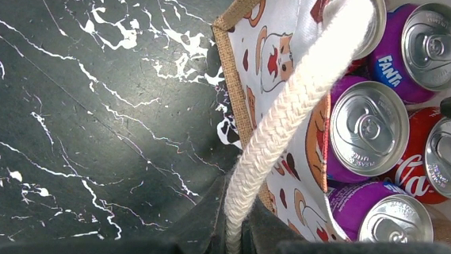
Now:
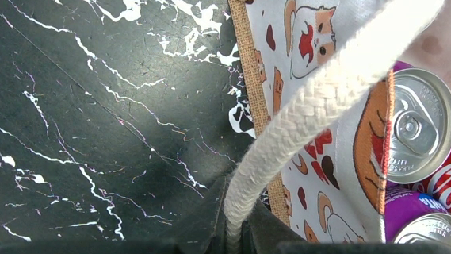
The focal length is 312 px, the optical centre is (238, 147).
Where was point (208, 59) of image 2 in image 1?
[196, 80]
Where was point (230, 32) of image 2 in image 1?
[215, 57]
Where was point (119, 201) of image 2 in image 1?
[118, 210]
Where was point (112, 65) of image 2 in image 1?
[111, 87]
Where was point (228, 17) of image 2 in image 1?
[213, 43]
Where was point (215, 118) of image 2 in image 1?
[205, 132]
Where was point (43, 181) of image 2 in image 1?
[47, 194]
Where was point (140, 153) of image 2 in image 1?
[138, 165]
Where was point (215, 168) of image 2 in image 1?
[206, 178]
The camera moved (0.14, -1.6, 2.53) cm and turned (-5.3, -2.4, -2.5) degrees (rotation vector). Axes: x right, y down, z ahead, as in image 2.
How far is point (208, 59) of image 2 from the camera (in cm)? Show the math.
Match in image 1: (196, 80)
Lens distortion: small
Corrected for the turn = (196, 80) rotated by (5.3, 2.4, 2.5) degrees = (212, 48)
Shift in y = 48 - 59 = -11 px
Pixels from centre = 48 - 147 = -99 px
Depth = (focal length · move down - pixels from centre · move ahead) / shift = (312 · (-1.6) - (-99) · 2.53) / (-11) = (-499.2 - (-250.47)) / (-11) = -248.73 / (-11) = 22.6 cm
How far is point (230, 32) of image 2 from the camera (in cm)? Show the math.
Match in image 1: (215, 57)
Lens distortion: small
Corrected for the turn = (215, 57) rotated by (5.3, 2.4, 2.5) degrees = (232, 24)
Shift in y = 24 - 32 = -8 px, too small to triangulate
Depth ≈ 23.2 cm
